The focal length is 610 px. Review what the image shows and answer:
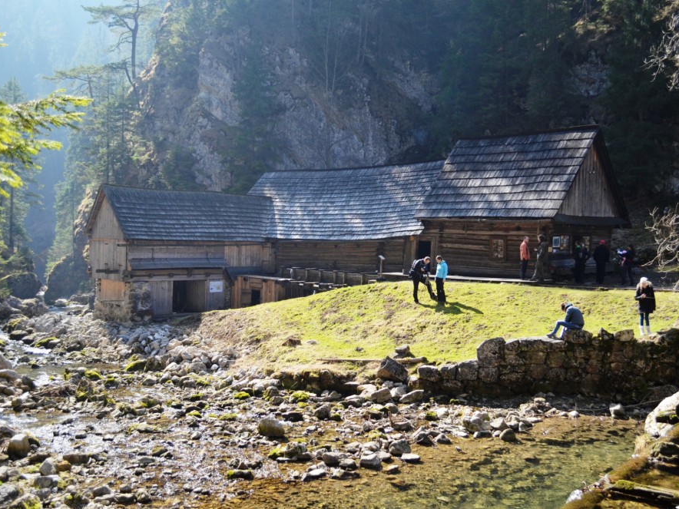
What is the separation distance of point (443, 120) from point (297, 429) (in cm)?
4018

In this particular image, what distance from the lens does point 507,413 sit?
586 inches

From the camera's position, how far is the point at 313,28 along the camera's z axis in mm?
62094

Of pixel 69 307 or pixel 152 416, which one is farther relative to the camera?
pixel 69 307

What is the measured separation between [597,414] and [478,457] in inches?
173

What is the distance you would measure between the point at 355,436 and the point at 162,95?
58623 millimetres

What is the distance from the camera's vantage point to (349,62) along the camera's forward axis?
61152 millimetres

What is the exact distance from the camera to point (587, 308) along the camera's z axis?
19.5 m

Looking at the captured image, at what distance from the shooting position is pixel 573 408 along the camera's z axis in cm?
1509

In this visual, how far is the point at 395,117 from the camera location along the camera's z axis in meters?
58.8

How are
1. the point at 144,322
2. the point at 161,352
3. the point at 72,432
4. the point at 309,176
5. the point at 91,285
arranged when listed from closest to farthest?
the point at 72,432 → the point at 161,352 → the point at 144,322 → the point at 309,176 → the point at 91,285

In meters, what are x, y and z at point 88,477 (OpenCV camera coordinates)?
(-4.69, 4.17, 11.53)

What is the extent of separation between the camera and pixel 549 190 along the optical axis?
2526 centimetres

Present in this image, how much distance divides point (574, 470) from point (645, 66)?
31.6 m

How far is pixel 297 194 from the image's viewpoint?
1576 inches

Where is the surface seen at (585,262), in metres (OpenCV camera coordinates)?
(9.91, 0.31, 24.28)

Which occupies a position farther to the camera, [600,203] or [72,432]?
[600,203]

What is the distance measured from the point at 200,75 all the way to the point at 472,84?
2760 cm

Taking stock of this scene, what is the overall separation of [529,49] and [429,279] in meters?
28.3

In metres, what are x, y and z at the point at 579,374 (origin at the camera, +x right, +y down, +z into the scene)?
(6.36, 3.18, 15.99)

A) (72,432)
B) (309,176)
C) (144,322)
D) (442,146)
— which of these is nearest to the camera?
(72,432)

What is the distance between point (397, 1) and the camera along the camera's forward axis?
63330mm
